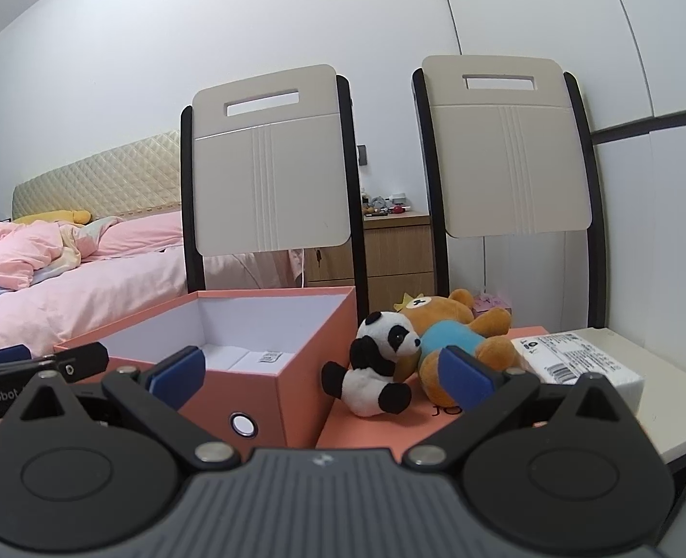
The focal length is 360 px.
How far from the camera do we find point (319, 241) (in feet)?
2.010

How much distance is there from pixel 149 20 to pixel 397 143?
1.511 m

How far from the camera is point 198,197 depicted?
0.633m

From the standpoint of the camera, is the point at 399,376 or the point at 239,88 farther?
the point at 239,88

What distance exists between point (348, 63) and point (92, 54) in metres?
1.533

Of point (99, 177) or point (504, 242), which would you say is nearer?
point (504, 242)

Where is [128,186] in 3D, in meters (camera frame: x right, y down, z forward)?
(-0.979, -0.421, 1.409)

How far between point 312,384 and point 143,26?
2076 mm

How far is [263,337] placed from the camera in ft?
2.046

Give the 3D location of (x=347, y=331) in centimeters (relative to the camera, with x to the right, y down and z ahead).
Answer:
(0.7, 7.2, 49.0)

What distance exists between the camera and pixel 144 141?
54.46 inches

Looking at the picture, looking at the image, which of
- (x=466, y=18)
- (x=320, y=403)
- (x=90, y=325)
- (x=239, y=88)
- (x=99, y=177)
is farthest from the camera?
(x=99, y=177)

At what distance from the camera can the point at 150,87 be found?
1.430 meters

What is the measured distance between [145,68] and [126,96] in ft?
0.576

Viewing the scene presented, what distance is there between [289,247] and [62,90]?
2.101 meters

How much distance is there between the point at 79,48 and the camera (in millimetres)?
1408

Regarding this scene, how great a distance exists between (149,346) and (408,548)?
0.556 meters

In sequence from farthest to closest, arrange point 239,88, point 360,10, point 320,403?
point 360,10 > point 239,88 > point 320,403

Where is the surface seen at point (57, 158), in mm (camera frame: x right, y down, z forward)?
(-1653, -687, 1527)

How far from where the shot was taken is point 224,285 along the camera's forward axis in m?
0.803

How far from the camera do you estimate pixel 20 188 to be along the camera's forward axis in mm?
1506

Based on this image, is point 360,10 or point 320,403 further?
point 360,10

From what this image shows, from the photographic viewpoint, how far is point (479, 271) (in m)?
1.489
